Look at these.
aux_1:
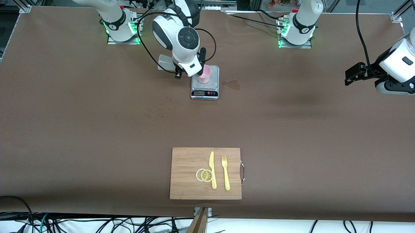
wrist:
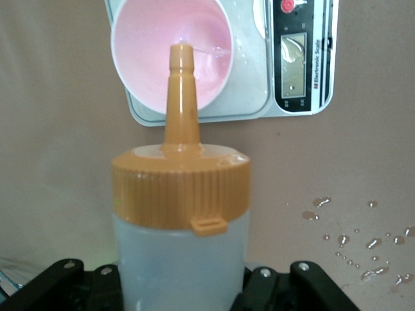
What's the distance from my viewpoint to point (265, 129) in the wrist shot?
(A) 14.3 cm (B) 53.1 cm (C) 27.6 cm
(C) 27.6 cm
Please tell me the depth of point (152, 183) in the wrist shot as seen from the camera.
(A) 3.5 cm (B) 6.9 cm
(B) 6.9 cm
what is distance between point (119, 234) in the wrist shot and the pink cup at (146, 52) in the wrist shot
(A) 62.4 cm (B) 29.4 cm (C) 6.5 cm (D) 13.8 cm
(D) 13.8 cm
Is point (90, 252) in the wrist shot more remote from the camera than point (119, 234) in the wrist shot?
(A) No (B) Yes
(B) Yes
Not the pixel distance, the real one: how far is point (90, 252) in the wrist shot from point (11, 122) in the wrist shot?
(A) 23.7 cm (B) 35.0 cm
(A) 23.7 cm
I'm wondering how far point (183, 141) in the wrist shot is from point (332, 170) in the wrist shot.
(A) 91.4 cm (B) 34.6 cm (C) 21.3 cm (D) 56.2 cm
(C) 21.3 cm
